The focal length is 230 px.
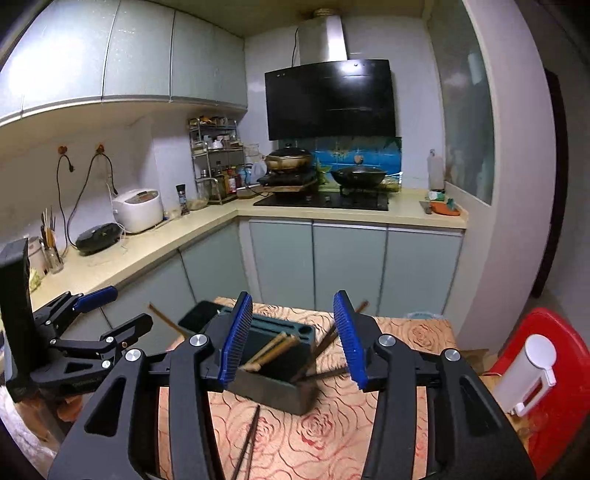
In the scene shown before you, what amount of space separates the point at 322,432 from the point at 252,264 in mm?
1142

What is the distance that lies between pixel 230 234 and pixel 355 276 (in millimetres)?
705

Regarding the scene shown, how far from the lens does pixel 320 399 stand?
1.084 feet

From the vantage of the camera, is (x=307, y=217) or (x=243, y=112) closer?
(x=307, y=217)

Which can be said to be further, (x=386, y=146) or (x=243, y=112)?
(x=243, y=112)

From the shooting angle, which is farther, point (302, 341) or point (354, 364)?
point (302, 341)

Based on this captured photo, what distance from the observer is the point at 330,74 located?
1126 millimetres

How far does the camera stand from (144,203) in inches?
37.31

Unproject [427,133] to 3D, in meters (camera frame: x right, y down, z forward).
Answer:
(0.871, -0.701, 1.157)

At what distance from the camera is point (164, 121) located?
106.0cm

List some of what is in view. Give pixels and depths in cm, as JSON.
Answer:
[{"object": "rice cooker", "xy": [140, 211], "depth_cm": 94.4}]

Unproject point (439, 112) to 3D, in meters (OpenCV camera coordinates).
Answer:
(0.946, -0.838, 1.063)

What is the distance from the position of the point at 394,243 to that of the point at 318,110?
36.84 inches

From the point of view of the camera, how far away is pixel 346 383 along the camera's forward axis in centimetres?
35.6

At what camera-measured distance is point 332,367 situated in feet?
1.301

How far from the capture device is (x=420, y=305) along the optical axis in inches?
41.09

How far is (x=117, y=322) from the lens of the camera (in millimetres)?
587

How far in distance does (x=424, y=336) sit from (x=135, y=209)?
124.6cm
